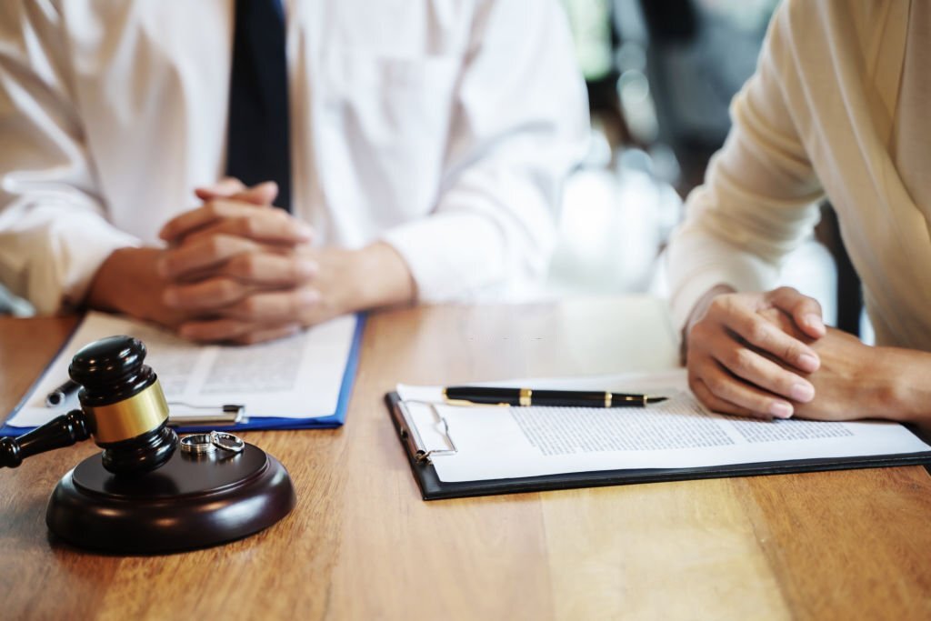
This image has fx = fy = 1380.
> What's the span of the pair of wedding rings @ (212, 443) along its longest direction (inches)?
It's about 1.4 in long.
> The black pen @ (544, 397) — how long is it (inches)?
Approximately 5.6 in.
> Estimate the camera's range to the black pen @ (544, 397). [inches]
I'd estimate 34.5 in.
